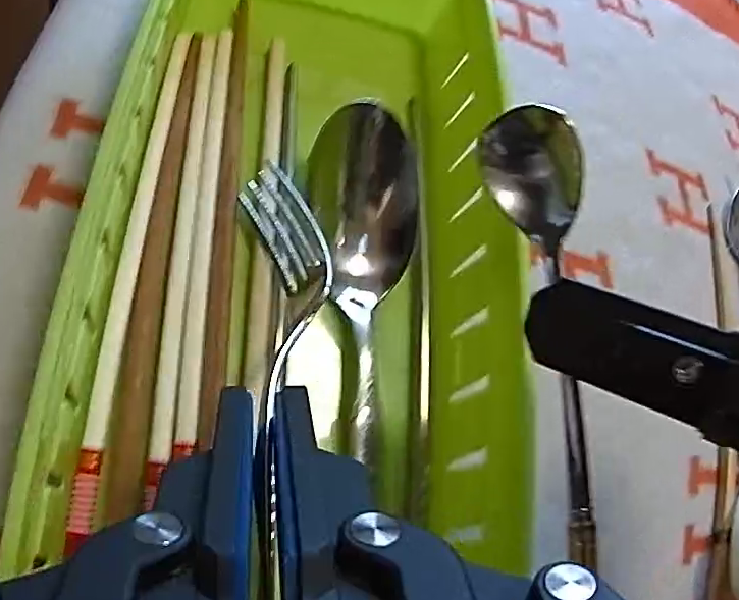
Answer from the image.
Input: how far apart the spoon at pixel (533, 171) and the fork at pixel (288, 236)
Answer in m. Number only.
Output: 0.077
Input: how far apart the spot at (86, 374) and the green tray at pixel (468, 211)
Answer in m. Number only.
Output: 0.126
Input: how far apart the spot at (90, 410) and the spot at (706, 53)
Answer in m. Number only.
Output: 0.432
